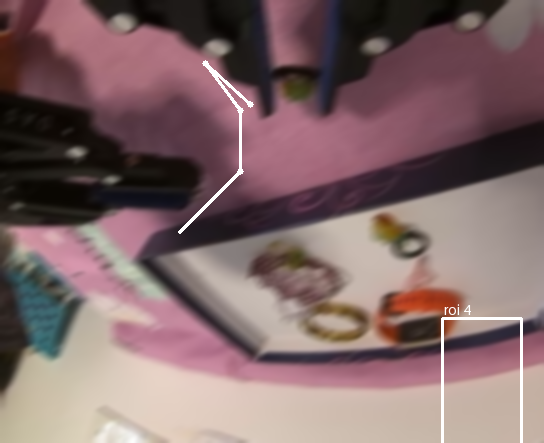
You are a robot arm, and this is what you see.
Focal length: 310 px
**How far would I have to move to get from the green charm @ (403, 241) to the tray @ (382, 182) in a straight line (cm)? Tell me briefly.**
The distance is about 4.5 cm.

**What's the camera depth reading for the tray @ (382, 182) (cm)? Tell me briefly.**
That's 14.2 cm.

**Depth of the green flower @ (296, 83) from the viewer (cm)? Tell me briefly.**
12.4 cm from the camera.

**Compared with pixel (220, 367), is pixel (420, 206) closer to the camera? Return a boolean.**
true

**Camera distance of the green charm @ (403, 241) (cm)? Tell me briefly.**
The camera is 16.7 cm from the green charm @ (403, 241).

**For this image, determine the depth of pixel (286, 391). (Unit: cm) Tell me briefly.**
36.3 cm, roughly.

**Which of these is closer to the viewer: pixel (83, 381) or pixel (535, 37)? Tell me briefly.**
Pixel (535, 37) sits closer.

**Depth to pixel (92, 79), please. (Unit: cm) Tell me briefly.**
15.6 cm or so.

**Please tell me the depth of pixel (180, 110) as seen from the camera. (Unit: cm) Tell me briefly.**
I'd say 15.9 cm.

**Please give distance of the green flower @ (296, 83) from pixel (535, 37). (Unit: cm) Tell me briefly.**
Somewhere around 11.2 cm.

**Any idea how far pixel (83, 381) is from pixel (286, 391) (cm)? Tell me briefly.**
Estimated: 53.4 cm.

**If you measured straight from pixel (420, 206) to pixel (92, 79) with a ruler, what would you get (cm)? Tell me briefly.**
My estimate is 21.1 cm.

